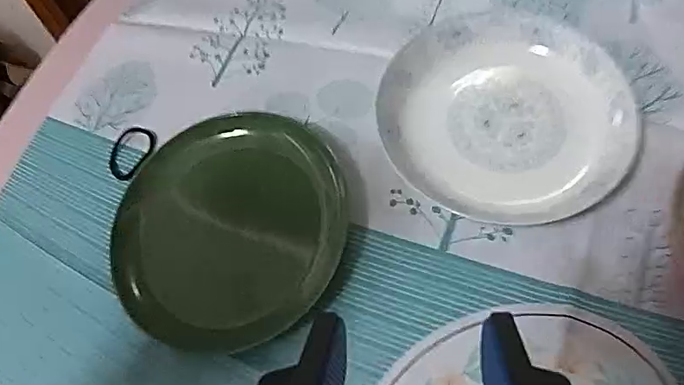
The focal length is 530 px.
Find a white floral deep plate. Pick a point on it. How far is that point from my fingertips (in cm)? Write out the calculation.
Where the fingertips would meet: pixel (416, 334), depth ≈ 12.9 cm
White floral deep plate: pixel (503, 115), depth ≈ 36.7 cm
Ahead = object depth - fingertip depth = 36.7 - 12.9 = 23.8 cm
Right of the fingertips ≈ 6.4 cm
Down from the fingertips ≈ -8.9 cm
Distance = √(ahead² + right² + down²) = √(23.8² + 6.4² + (-8.9)²) = 26.2 cm
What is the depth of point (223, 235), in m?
0.34
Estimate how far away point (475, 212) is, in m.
0.33
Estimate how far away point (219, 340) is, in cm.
29.6
